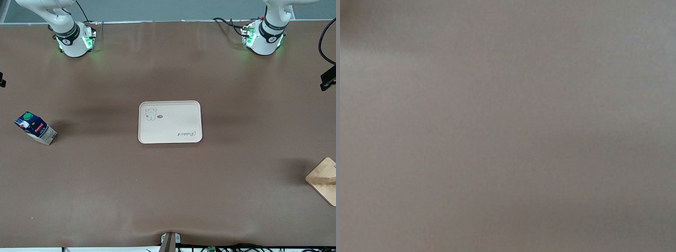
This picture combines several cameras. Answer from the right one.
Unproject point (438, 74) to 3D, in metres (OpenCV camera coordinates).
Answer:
(-0.087, -0.063, 0.610)

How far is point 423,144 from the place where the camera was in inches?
24.28

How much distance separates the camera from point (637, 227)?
0.65m

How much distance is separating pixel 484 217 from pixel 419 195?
3.48 inches

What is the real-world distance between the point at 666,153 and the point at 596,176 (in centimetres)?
9.0

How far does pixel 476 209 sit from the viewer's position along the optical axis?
63.1 centimetres

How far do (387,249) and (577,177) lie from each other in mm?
263

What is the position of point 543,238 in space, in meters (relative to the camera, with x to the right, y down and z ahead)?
(0.044, 0.147, 0.643)

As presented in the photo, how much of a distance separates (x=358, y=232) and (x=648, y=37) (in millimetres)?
436

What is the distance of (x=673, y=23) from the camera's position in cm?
63.1

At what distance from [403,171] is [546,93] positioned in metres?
0.20

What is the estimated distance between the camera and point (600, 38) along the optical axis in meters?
0.62

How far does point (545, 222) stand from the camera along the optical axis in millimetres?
641

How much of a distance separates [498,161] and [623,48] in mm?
202

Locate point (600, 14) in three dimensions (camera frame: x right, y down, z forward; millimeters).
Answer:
(107, -132, 622)

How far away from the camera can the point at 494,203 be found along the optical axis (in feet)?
2.08

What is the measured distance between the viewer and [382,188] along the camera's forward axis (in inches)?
24.30

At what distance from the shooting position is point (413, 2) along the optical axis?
59.9 centimetres
